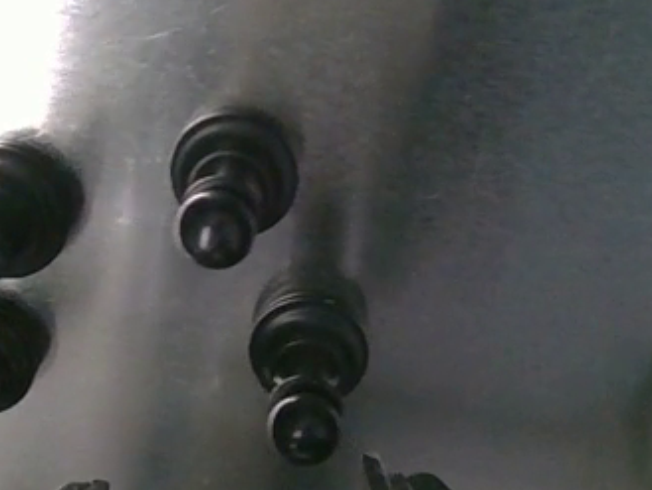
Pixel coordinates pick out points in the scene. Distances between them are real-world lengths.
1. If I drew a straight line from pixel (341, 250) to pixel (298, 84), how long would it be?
Roughly 2 centimetres.
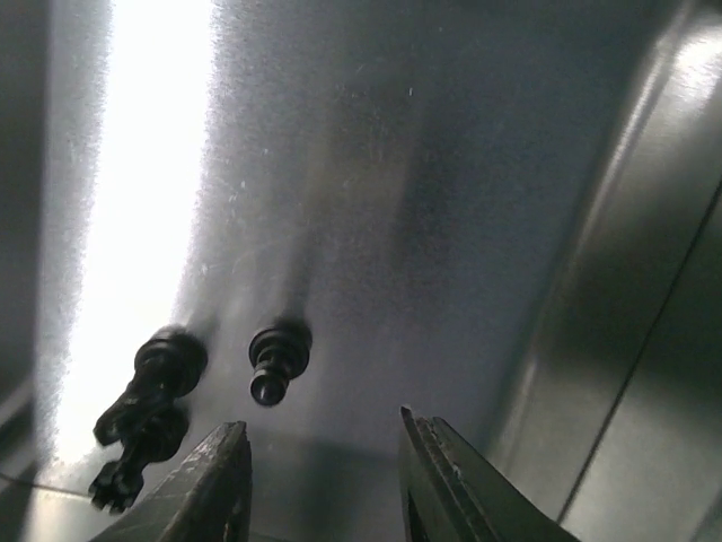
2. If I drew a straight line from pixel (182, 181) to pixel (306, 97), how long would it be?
Roughly 4 centimetres.
